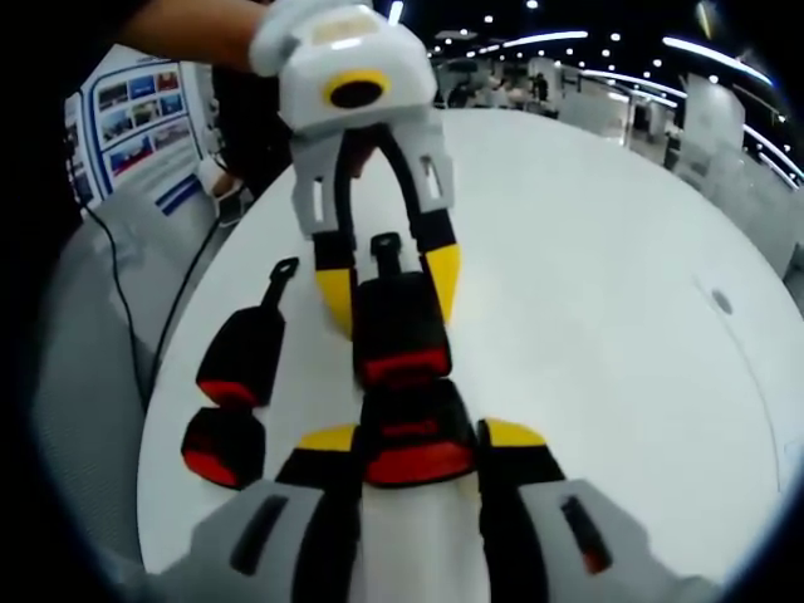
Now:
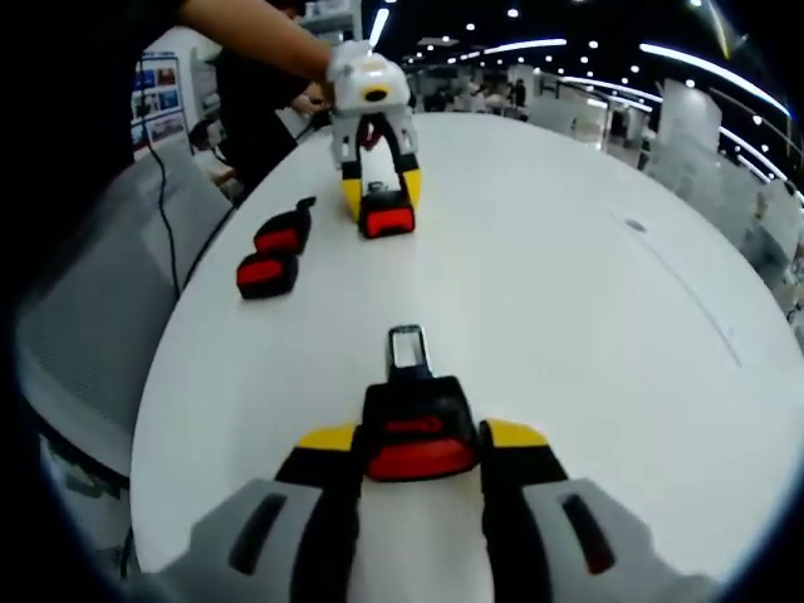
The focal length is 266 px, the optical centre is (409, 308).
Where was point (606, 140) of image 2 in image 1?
[629, 134]
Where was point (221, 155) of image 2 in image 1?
[223, 162]
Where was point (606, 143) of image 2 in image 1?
[629, 138]
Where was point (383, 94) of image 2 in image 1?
[376, 90]
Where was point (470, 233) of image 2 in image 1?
[539, 367]
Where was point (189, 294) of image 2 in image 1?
[150, 415]
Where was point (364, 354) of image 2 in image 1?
out of view
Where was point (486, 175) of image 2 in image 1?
[544, 212]
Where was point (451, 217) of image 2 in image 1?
[507, 324]
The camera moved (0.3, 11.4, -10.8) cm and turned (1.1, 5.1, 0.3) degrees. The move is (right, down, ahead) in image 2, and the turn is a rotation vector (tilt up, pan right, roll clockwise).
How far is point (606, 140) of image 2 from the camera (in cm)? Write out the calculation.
Same point in image 1: (629, 134)
Lens distortion: too large to triangulate
Depth ≈ 302.2 cm
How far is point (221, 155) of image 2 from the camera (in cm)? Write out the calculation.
Same point in image 1: (223, 162)
Lens distortion: too large to triangulate
Depth ≈ 86.2 cm
